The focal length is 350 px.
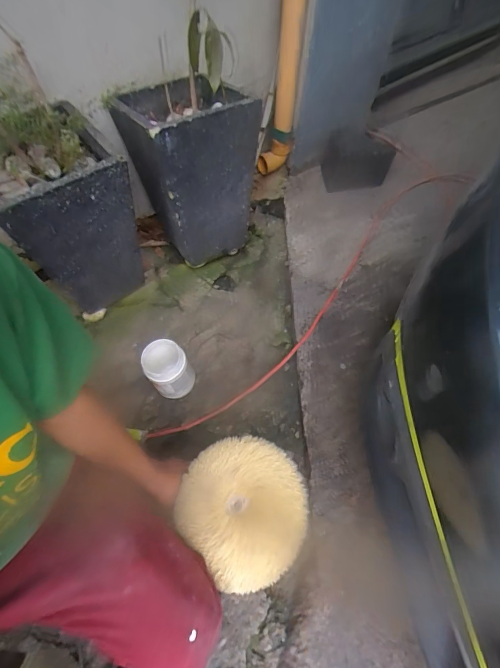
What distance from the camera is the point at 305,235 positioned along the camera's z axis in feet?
3.556

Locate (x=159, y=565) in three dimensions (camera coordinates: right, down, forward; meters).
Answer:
(-0.118, 0.300, 0.453)

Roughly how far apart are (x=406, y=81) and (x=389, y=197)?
952 millimetres

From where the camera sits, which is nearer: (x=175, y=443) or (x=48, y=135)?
(x=48, y=135)

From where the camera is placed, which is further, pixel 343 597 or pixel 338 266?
pixel 338 266

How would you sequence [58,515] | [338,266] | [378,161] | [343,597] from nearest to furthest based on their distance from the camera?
1. [58,515]
2. [343,597]
3. [338,266]
4. [378,161]

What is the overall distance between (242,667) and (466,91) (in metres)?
2.323

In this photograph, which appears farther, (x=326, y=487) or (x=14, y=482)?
(x=326, y=487)

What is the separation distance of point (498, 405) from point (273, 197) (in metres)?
0.894

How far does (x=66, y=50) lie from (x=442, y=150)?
1364mm

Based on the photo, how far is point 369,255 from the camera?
1.059 metres

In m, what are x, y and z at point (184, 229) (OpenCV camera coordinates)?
(-0.169, -0.267, 0.896)

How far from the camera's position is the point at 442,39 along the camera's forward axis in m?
1.694

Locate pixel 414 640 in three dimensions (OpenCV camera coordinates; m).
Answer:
(0.281, 0.525, 0.599)

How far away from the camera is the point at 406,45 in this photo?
61.03 inches

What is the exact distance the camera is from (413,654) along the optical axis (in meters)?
0.591

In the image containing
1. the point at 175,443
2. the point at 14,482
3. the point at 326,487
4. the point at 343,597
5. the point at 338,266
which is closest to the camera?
the point at 14,482

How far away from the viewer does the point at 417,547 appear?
26.03 inches

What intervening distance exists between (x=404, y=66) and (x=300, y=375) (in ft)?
5.563

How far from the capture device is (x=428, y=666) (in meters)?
0.580

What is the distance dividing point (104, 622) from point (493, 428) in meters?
0.674

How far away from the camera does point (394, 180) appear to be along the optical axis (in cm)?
124.2

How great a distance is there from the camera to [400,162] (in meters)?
1.227
